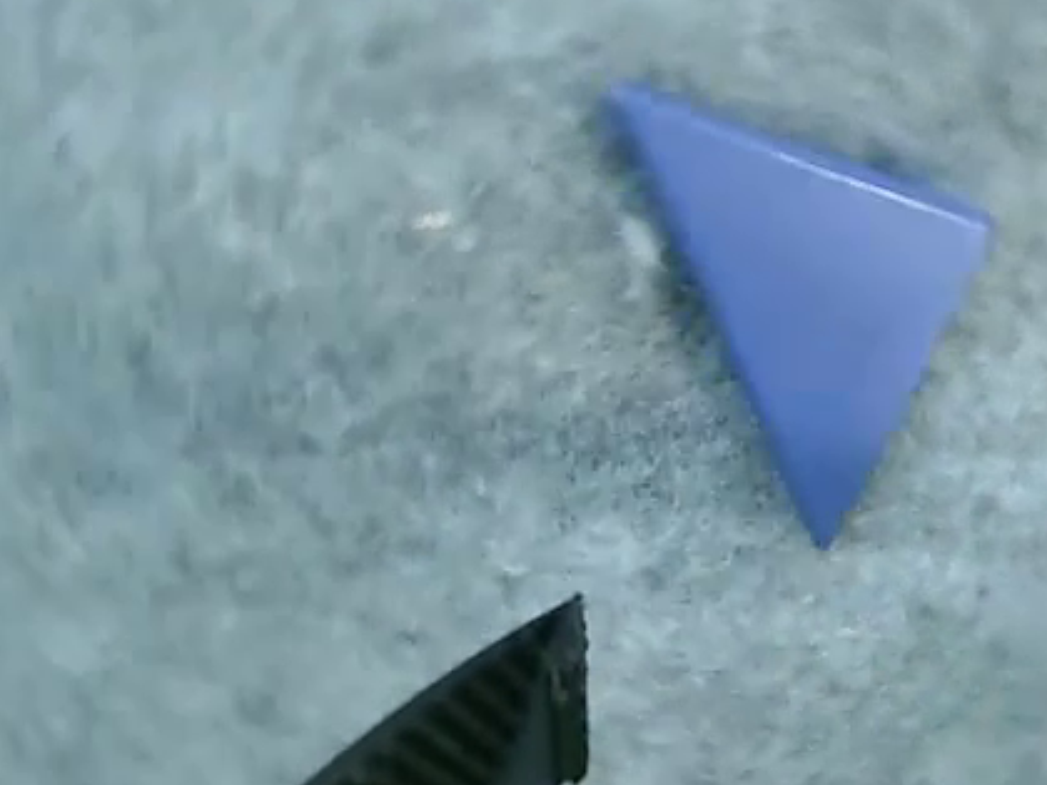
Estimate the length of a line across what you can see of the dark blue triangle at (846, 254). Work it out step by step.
Real size ≈ 3.1 cm
Edge pixels: (714, 319), (959, 200)
Size in the image = √((959 - 714)² + (319 - 200)²) = 272 px
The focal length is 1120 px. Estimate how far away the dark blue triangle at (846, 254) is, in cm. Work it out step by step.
Distance from the camera = focal length · real size / size in the image = 1120 · 3.1 / 272 = 12.8 cm
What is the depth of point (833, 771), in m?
0.165
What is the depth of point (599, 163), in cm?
13.5
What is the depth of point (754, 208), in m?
0.129
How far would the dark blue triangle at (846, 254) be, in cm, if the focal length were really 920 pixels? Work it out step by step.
Distance from the camera = focal length · real size / size in the image = 920 · 3.1 / 272 = 10.5 cm
